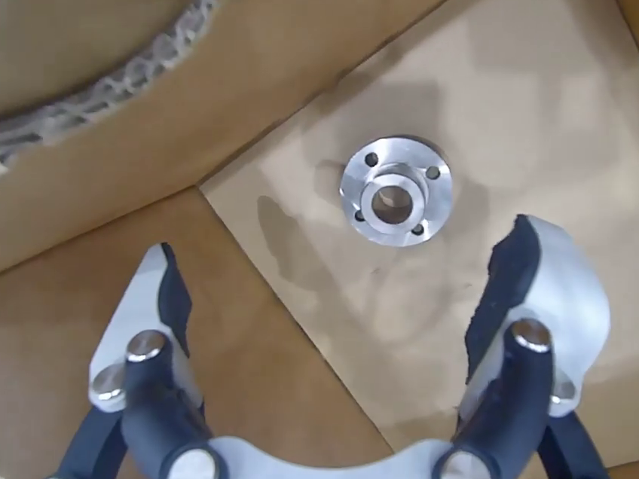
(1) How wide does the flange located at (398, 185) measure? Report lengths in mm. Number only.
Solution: 55
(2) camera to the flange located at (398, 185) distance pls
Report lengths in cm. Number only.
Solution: 16.8
